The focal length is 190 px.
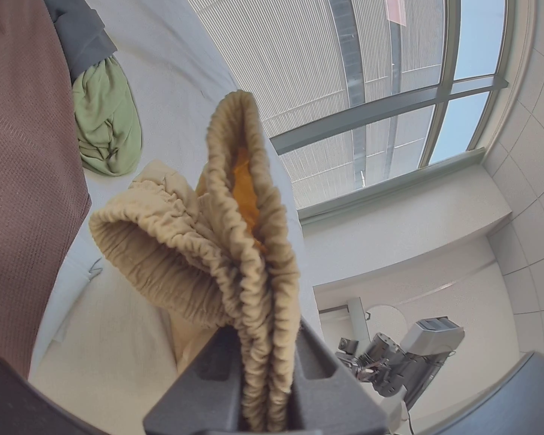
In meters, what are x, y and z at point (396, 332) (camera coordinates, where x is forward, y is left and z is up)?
(2.130, -1.652, -1.539)

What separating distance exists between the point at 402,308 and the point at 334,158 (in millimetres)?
2133

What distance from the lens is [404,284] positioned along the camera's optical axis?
2.25m

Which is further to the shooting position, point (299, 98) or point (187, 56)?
point (299, 98)

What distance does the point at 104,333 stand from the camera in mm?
127

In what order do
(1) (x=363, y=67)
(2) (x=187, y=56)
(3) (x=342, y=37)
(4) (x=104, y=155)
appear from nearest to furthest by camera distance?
(4) (x=104, y=155)
(2) (x=187, y=56)
(3) (x=342, y=37)
(1) (x=363, y=67)

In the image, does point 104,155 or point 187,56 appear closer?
point 104,155

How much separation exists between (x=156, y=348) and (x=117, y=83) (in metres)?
0.30

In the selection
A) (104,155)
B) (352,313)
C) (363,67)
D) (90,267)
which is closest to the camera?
(90,267)

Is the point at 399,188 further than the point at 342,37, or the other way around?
the point at 399,188

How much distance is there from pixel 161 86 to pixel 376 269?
89.04 inches

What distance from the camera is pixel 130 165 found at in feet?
0.61

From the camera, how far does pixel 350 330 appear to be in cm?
230.1

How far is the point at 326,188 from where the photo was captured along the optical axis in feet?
6.96

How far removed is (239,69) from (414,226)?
7.328 ft

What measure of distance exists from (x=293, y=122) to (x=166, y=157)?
4.541 feet

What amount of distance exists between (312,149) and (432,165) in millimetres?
1563

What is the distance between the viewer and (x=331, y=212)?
7.221ft

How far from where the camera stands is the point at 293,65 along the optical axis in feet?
3.37

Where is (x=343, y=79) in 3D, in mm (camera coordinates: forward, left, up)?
(1151, -520, 969)

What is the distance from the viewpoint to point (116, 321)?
0.469 feet

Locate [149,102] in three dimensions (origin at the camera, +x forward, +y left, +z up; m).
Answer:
(0.246, 0.197, 0.183)

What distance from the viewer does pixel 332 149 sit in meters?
1.63
